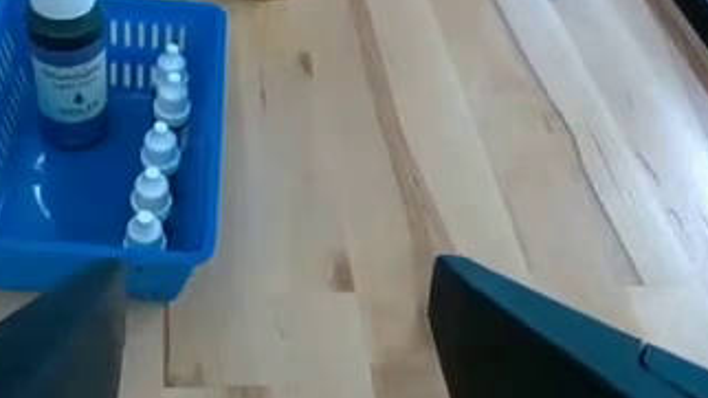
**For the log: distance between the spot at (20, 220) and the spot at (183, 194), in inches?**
Approximately 3.1 in.

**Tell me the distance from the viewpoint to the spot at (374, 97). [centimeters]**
That's 42.1 cm.

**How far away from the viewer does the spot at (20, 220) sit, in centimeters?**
Maybe 31.2 cm.

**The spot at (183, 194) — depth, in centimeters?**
I'd estimate 31.5 cm.

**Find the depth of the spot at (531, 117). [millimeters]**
Maybe 438 mm.

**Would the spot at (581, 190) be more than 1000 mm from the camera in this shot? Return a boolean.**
False

